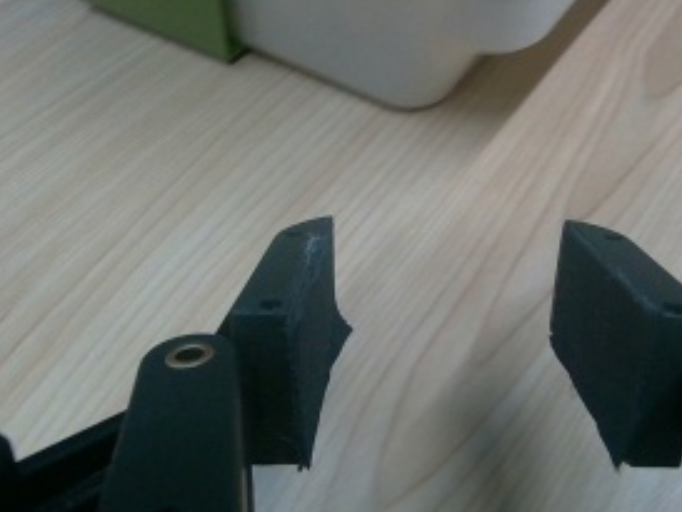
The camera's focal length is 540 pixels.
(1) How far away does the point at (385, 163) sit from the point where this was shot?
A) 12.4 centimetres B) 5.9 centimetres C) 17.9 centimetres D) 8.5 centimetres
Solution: C
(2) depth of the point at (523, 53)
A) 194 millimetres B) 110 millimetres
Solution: A
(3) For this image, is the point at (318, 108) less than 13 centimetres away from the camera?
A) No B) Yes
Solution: A
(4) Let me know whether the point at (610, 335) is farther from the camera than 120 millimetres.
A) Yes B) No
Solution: B
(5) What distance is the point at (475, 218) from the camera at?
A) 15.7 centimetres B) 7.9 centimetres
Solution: A
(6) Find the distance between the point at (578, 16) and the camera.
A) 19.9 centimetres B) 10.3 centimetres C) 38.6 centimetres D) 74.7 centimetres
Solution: A
